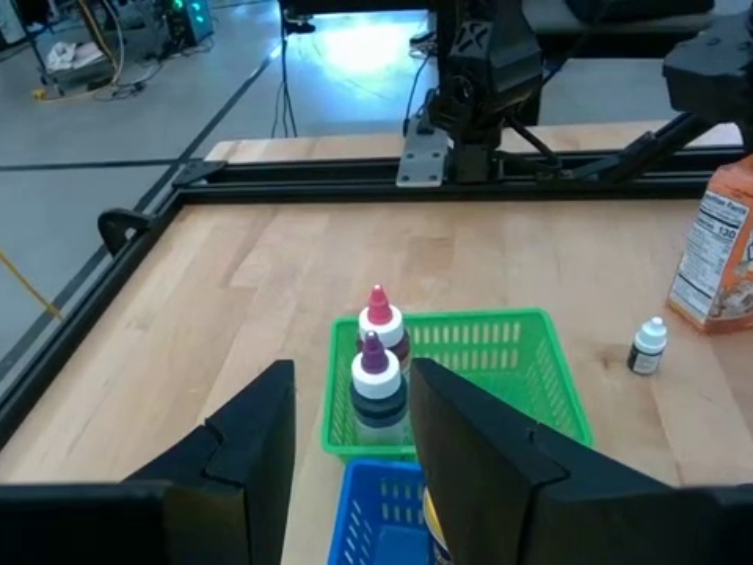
> Which direction in the camera image, right or left, would you advise sending the gripper so it ends up farther from the orange packet @ (x=734, y=287)?
left
> If the pink-tipped red bottle @ (x=380, y=319) and the orange packet @ (x=734, y=287) were accidentally swapped, on which side of the orange packet @ (x=734, y=287) would the pink-tipped red bottle @ (x=380, y=319) then be, right or left?
right
> Which side edge of the frame is the green basket @ (x=494, y=346) farthest from: right or left?
left
